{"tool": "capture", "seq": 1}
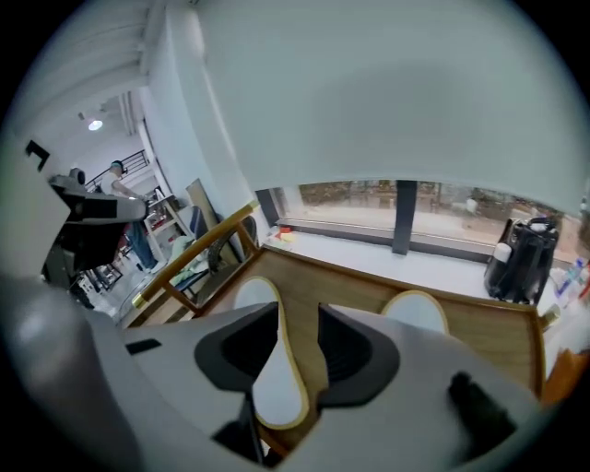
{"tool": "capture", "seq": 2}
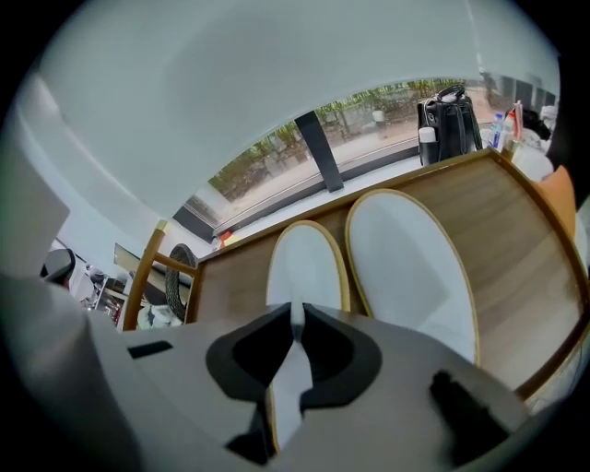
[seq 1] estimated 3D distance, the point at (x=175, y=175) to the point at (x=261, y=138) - 1.682m.
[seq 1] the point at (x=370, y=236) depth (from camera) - 0.701m.
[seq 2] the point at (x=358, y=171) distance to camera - 0.613m.
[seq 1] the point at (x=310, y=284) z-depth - 0.271m.
